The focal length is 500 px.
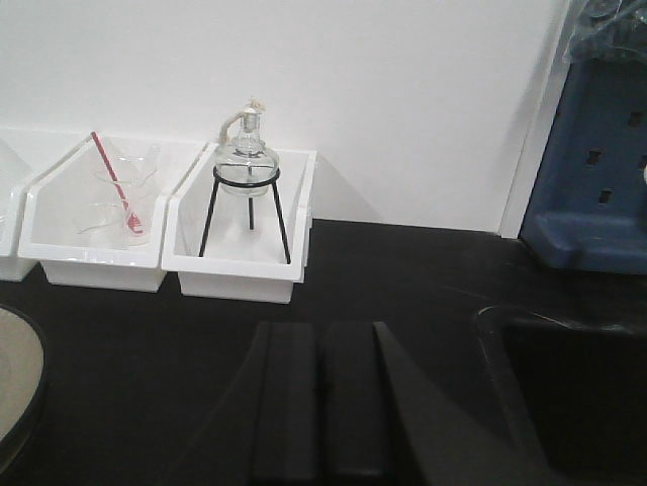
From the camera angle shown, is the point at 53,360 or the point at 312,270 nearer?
the point at 53,360

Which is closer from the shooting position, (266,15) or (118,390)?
(118,390)

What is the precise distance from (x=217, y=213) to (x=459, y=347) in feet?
1.19

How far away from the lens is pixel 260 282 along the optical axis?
56.8cm

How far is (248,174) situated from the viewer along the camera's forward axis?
1.897 feet

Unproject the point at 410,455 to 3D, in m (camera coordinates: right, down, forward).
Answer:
(0.012, 0.032, 0.071)

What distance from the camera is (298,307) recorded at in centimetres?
58.9

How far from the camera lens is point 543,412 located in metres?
0.48

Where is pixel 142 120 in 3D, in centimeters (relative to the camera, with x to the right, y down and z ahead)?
(-25.6, -15.1, 71.2)

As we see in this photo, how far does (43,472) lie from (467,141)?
2.003 feet

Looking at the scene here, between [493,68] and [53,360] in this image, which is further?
[493,68]

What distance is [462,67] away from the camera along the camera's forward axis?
2.146 ft

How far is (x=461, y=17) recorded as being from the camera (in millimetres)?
624

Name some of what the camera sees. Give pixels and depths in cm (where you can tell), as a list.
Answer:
- black wire tripod [251, 214]
- red-striped rod [114, 175]: 67.8 cm
- small glass spirit lamp [245, 147]

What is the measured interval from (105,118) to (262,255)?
298 millimetres

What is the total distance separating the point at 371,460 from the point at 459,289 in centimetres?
58.6

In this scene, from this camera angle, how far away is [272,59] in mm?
660

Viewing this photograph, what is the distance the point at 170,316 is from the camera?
56.1 cm
